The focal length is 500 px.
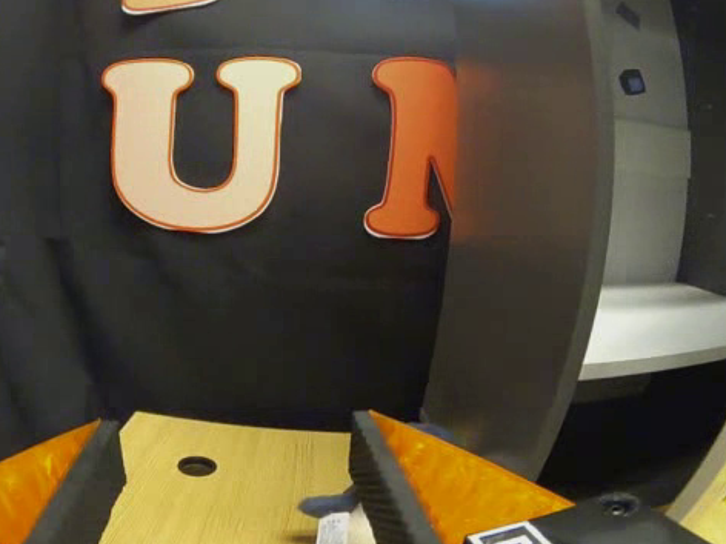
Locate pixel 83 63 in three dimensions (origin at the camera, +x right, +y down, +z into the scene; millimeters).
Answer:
(-462, -399, 675)

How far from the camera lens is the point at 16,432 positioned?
697mm

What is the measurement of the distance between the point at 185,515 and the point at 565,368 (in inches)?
19.14

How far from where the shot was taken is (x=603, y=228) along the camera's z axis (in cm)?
30.0

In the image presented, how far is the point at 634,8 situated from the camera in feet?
1.83

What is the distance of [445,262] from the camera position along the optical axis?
2.553 feet

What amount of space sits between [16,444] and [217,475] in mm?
416

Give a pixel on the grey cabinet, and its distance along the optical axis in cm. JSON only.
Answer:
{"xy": [525, 152], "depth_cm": 40.7}

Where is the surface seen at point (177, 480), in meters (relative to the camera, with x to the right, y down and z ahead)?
(-0.233, 0.339, 0.601)

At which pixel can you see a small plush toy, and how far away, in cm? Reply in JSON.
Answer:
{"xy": [343, 538], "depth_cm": 45.4}

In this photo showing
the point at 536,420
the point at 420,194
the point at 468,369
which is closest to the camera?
the point at 536,420

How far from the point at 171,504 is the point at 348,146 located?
627 mm

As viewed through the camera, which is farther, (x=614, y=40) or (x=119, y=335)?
(x=119, y=335)

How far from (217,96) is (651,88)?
0.67m

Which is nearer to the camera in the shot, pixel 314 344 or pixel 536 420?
pixel 536 420

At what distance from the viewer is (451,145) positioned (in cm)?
72.9

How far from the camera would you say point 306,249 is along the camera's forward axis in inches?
29.84

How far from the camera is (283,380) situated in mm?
817

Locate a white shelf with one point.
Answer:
[663, 323]

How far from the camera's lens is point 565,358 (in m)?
0.32
